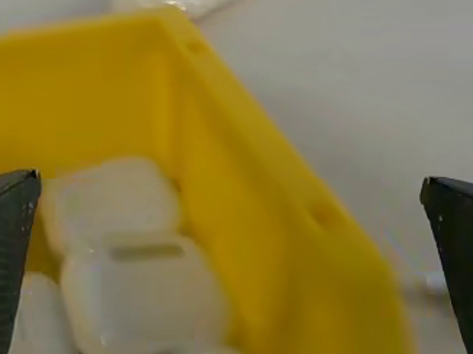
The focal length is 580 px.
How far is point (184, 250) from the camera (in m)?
0.19
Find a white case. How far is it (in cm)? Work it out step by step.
Position in the image: (144, 296)
Endpoints: (68, 316), (213, 277)
Size in the image = √((213 − 68)² + (316 − 277)²) = 150 px
True size ≈ 4.6 cm
Depth = focal length × true size / size in the image = 580 × 4.6 / 150 = 17.8 cm
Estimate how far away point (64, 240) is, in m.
0.20
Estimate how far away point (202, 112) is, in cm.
18.5
